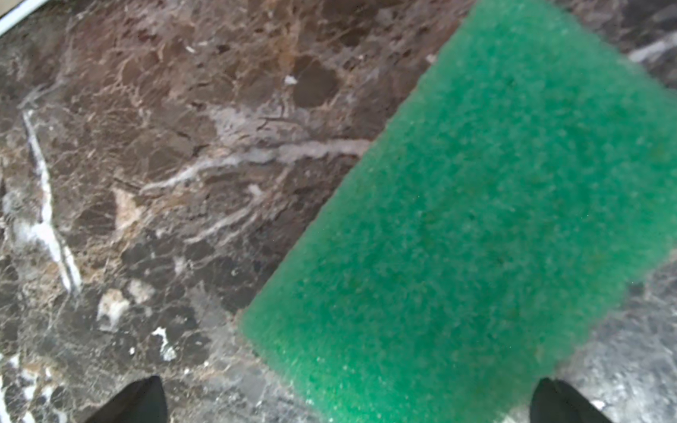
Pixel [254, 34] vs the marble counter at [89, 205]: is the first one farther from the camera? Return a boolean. False
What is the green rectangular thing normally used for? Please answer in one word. Cleaning
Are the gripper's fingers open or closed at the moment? The gripper is open, with its two dark fingertips set well apart.
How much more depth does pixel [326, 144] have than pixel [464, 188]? 1.1 inches.
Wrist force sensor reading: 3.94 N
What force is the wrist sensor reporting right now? The wrist sensor is reporting a force of 3.94 N.
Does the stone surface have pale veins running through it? Yes, pale veins run through the stone surface.
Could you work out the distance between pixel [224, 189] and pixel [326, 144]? 1.6 inches.
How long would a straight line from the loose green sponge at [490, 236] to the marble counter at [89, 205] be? 5.8 inches.
